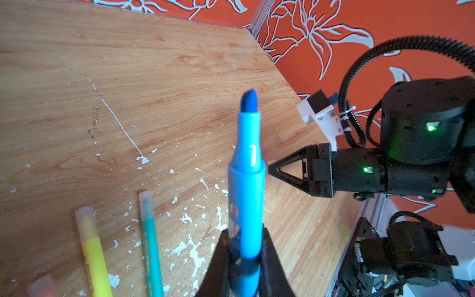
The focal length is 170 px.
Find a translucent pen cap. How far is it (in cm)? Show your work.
Location: (84, 213)
Endpoints: (82, 207), (89, 238)
Span in pixels = sqrt((89 - 82)^2 + (238 - 207)^2) = 32 px
Actual span: about 3.5 cm
Distance from the camera = focal length * actual span / span in pixels = 170 * 3.5 / 32 = 18.6 cm
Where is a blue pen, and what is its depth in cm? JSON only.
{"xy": [248, 249], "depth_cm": 6.4}
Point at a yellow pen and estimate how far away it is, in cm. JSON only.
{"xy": [94, 260], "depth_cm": 17.9}
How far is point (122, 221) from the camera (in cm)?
21.3
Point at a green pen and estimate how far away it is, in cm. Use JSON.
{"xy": [151, 244], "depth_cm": 20.8}
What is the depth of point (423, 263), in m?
0.279
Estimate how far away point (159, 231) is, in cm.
22.6
